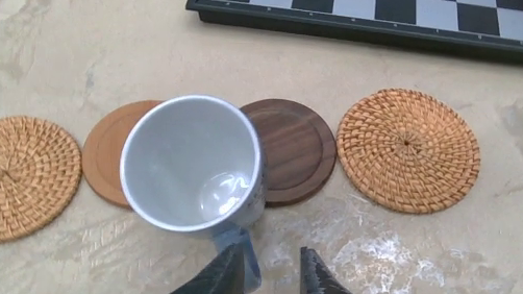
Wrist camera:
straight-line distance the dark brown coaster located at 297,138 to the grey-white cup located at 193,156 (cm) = 9.0
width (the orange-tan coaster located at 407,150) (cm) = 10.5
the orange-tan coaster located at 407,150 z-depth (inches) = 11.8
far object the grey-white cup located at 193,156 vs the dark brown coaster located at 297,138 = dark brown coaster
